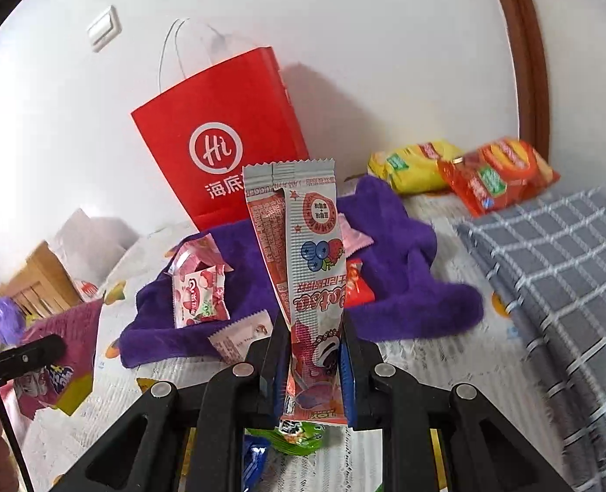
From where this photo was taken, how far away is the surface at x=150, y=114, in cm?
32.4 cm
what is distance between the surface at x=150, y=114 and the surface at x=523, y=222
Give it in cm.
51.5 cm
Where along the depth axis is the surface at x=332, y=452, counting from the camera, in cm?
14.5 cm
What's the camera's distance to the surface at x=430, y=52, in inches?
13.7 in
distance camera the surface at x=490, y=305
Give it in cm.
19.3 cm
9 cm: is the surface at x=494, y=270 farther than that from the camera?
yep
